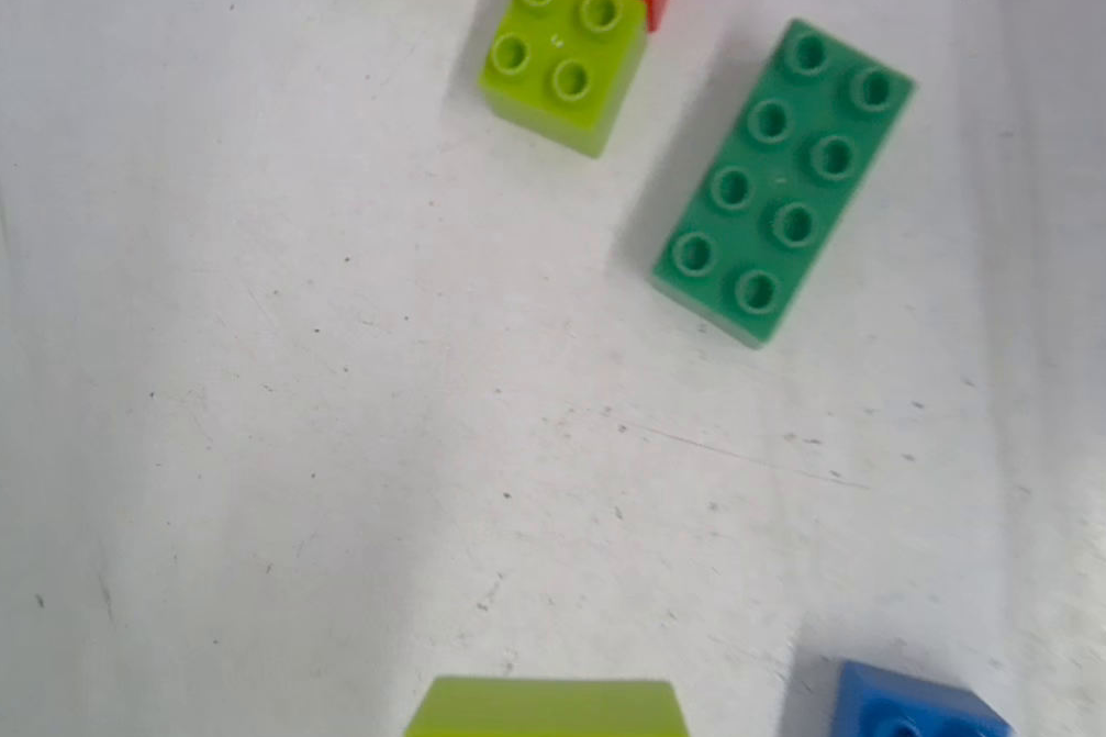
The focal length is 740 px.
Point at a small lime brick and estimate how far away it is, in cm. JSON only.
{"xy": [565, 54], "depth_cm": 16.6}
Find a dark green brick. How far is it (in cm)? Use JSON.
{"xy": [822, 109], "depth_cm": 15.6}
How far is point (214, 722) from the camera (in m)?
0.190
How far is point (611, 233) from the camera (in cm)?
17.7
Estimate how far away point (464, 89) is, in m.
0.182
